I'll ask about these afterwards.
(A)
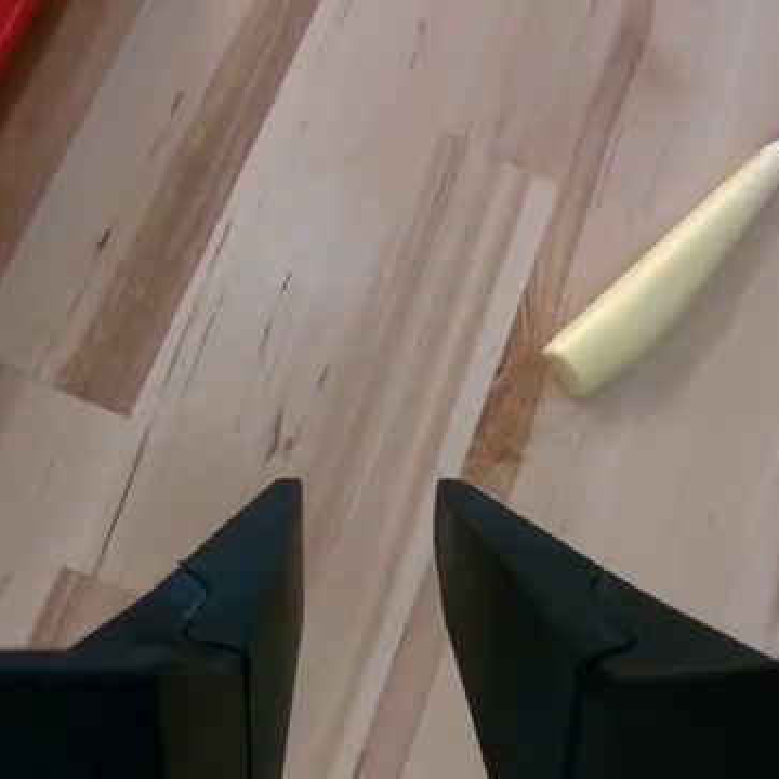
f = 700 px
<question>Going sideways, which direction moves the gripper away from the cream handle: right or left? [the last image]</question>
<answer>Left</answer>
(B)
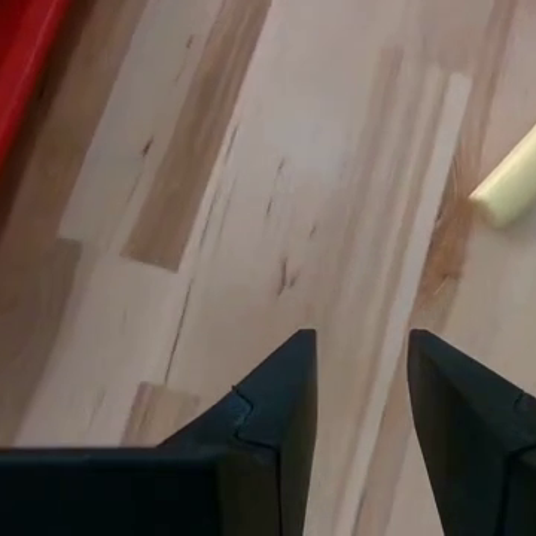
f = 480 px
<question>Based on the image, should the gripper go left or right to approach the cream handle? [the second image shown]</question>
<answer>Right</answer>
